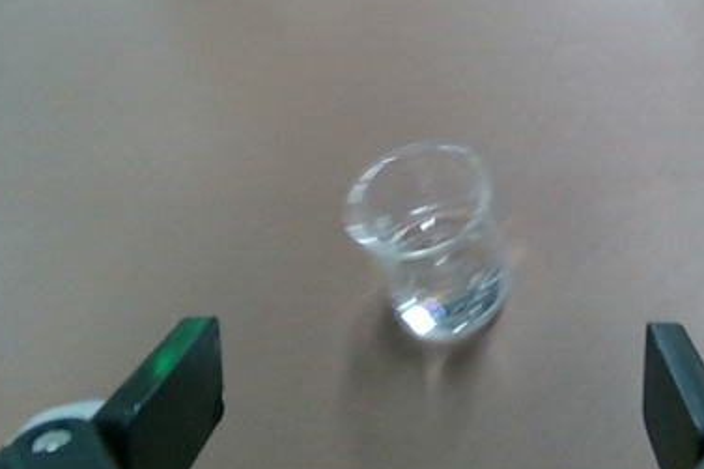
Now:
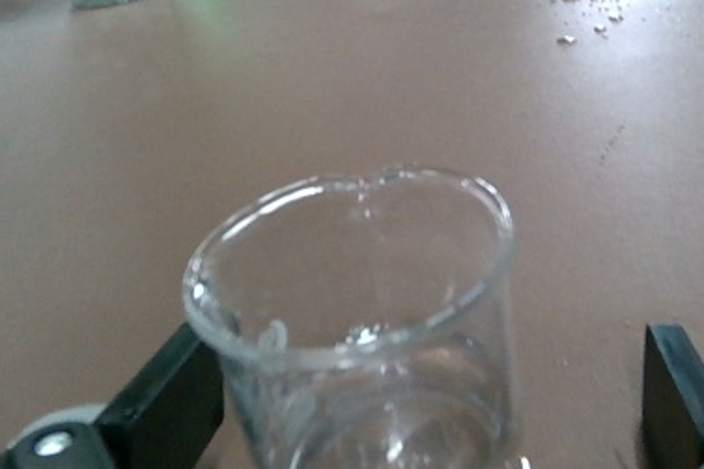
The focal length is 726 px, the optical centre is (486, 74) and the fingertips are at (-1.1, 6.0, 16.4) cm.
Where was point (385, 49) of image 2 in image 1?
out of view
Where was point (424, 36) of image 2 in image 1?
out of view
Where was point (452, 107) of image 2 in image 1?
[445, 10]
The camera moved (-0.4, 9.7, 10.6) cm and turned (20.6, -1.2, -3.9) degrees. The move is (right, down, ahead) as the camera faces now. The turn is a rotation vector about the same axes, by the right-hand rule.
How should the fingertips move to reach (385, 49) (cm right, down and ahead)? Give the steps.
Match in image 1: out of view, so can't triangulate
Depth ≈ 37.7 cm
Right of the camera = (x − centre x) × depth ÷ focal length = (385 − 486) × 37.7 ÷ 726 = -5.2 cm
Down from the camera = (y − centre y) × depth ÷ focal length = (49 − 74) × 37.7 ÷ 726 = -1.3 cm
From the fingertips = (right, down, depth) − fingertips = (-5.2, -1.3, 37.7) − (-1.1, 6.0, 16.4) = (-4.1, -7.3, 21.3) cm
Would closing now pinch that exact spot? no
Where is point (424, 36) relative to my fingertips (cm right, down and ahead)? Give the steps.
Match in image 1: out of view, so can't triangulate
Depth ≈ 39.1 cm
Right of the camera = (x − centre x) × depth ÷ focal length = (424 − 486) × 39.1 ÷ 726 = -3.3 cm
Down from the camera = (y − centre y) × depth ÷ focal length = (36 − 74) × 39.1 ÷ 726 = -2.0 cm
From the fingertips = (right, down, depth) − fingertips = (-3.3, -2.0, 39.1) − (-1.1, 6.0, 16.4) = (-2.2, -8.0, 22.7) cm
Would closing now pinch that exact spot? no
